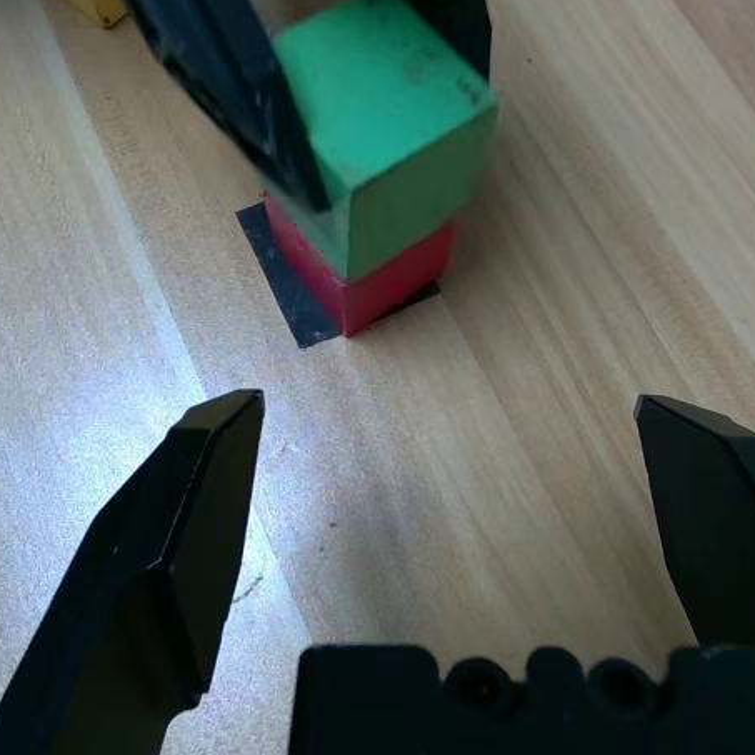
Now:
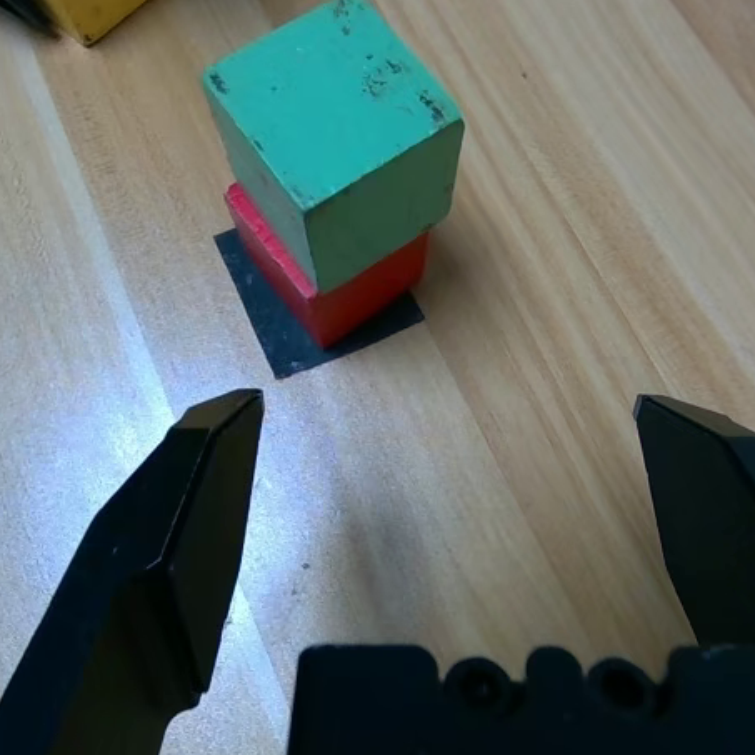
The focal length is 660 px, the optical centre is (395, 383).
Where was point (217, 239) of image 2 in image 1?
[239, 214]
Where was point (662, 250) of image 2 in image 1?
[662, 227]
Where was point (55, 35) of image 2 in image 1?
[73, 16]
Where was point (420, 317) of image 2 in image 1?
[437, 290]
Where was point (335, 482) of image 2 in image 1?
[359, 445]
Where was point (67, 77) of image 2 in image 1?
[87, 57]
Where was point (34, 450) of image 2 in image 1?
[66, 417]
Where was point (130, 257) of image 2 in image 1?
[154, 232]
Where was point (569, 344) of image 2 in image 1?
[576, 314]
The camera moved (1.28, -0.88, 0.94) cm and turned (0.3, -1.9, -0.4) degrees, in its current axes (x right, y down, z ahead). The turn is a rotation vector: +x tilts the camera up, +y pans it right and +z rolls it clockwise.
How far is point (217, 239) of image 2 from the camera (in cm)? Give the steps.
Same point in image 1: (239, 214)
Lens distortion: small
Corrected for the turn = (239, 214) rotated by (-0.3, 1.9, 0.4) degrees = (263, 218)
Shift in x = 263 - 217 = 46 px
Pixels from centre = 263 - 395 = -132 px
Depth = (focal length * move right - pixels from centre * move ahead) / shift = (660 * 1.28 - (-132) * 0.94) / 46 = (844.8 - (-124.08)) / 46 = 968.88 / 46 = 21.1 cm
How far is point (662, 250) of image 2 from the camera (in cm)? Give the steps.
Same point in image 1: (662, 227)
Lens distortion: small
Corrected for the turn = (662, 227) rotated by (-0.3, 1.9, 0.4) degrees = (689, 230)
Shift in x = 689 - 662 = 27 px
Pixels from centre = 689 - 395 = 294 px
Depth = (focal length * move right - pixels from centre * move ahead) / shift = (660 * 1.28 - 294 * 0.94) / 27 = (844.8 - 276.36) / 27 = 568.44 / 27 = 21.1 cm
